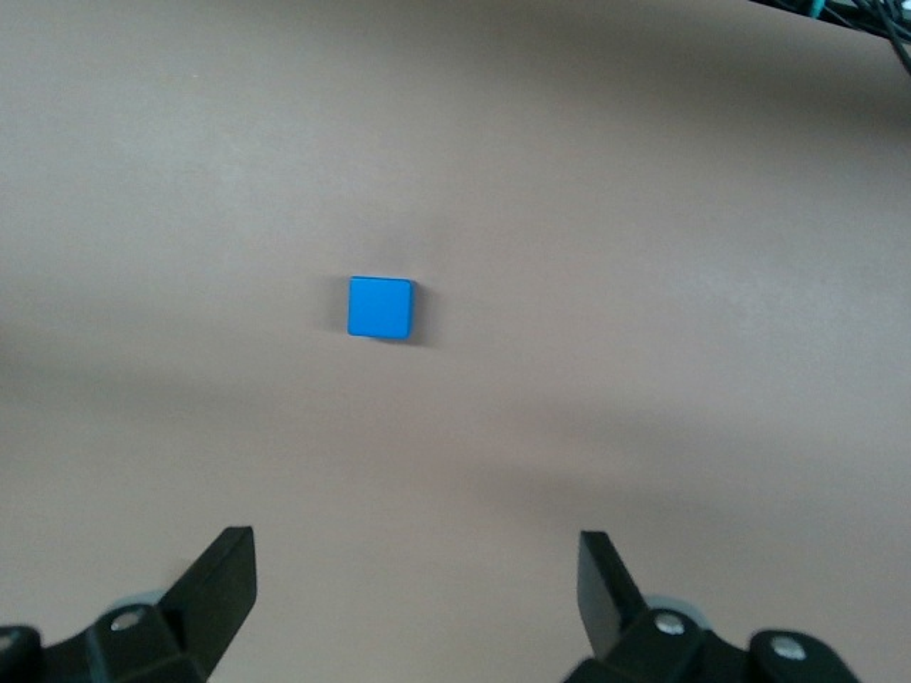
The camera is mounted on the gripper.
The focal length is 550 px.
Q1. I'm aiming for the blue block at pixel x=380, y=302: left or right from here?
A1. left

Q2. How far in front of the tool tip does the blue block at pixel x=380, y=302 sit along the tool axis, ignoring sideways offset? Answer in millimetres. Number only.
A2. 299

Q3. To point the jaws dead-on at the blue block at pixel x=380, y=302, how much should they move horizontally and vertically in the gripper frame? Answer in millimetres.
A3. 51 left, 60 up

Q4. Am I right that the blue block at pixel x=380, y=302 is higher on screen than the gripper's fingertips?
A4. yes

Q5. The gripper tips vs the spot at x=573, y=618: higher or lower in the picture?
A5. higher

